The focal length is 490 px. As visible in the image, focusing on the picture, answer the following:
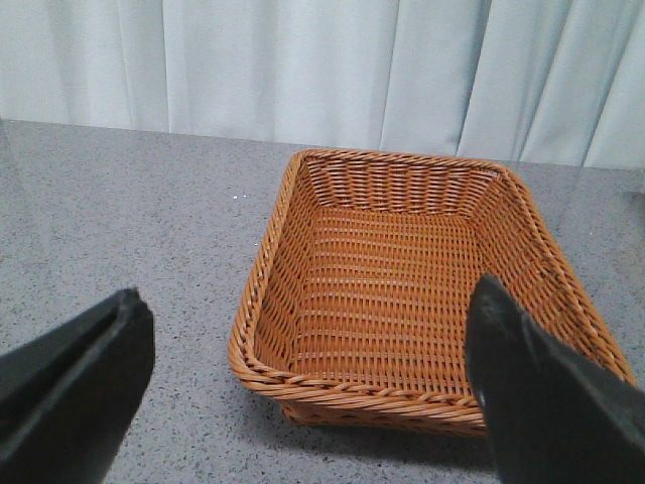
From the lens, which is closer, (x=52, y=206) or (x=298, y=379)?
(x=298, y=379)

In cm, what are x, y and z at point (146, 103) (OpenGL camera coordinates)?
(-25.2, 16.6, -71.0)

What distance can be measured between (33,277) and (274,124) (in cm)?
39.1

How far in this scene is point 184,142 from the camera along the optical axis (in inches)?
28.34

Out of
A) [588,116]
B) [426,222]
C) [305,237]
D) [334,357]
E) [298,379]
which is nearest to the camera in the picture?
[298,379]

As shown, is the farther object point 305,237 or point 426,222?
point 426,222

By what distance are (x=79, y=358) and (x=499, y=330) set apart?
0.235 feet

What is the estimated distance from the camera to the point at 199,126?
726 millimetres

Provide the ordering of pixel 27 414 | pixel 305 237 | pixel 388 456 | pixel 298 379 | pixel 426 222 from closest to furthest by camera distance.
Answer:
pixel 27 414
pixel 298 379
pixel 388 456
pixel 305 237
pixel 426 222

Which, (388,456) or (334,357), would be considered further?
(334,357)

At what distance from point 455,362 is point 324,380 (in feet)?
0.450

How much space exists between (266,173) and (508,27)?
35.9 cm

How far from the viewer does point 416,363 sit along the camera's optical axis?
0.367 meters

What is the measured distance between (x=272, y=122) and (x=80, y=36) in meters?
0.279

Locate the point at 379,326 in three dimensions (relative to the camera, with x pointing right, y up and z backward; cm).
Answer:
(4.5, -8.5, -39.6)

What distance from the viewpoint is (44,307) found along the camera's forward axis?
40.9 cm

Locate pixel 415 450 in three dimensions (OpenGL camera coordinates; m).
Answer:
(0.059, -0.147, -0.317)

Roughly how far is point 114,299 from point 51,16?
71.3cm

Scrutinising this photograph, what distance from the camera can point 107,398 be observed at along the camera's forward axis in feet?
0.274

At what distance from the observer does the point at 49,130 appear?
28.56 inches

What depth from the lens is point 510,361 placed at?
88 mm

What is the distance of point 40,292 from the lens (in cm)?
42.3

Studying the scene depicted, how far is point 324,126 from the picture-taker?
0.726 meters
